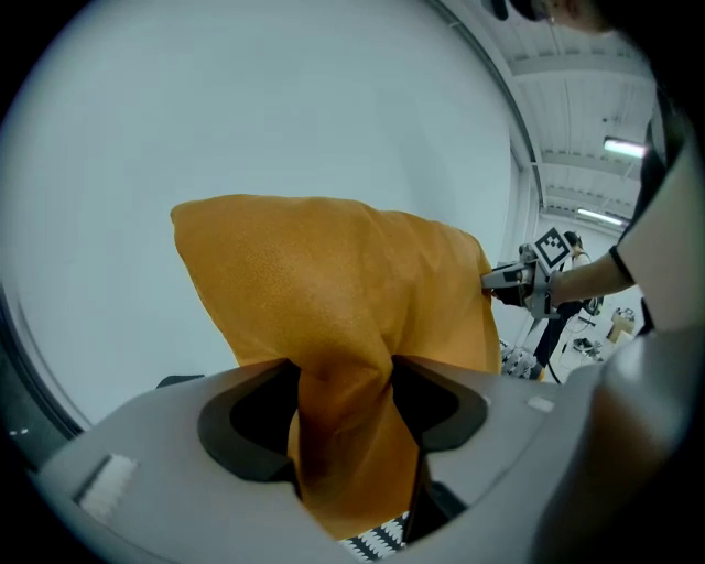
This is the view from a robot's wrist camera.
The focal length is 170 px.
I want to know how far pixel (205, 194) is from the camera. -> It's about 27.7cm away.
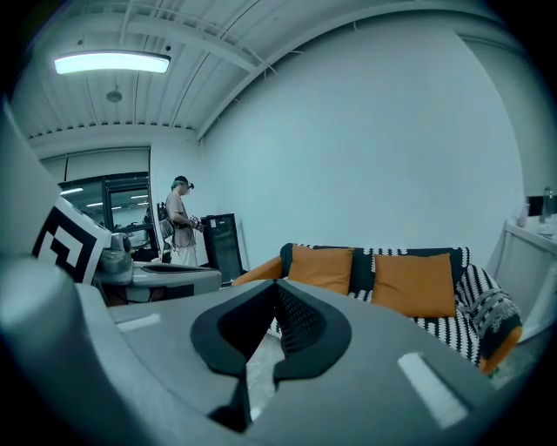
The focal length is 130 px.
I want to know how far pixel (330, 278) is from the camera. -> It's about 81.3cm away.
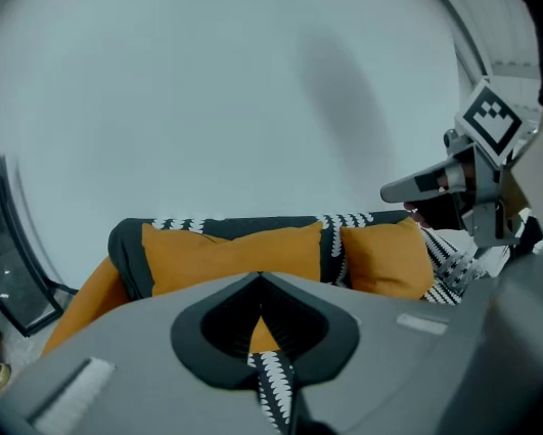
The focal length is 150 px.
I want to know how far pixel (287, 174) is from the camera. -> It's about 53.0cm away.
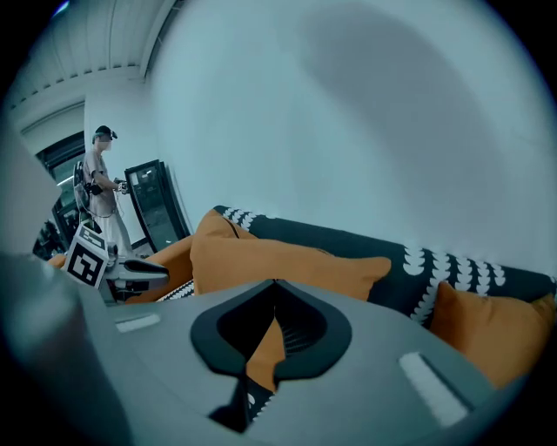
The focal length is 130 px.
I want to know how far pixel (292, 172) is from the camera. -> It's about 33.6cm away.
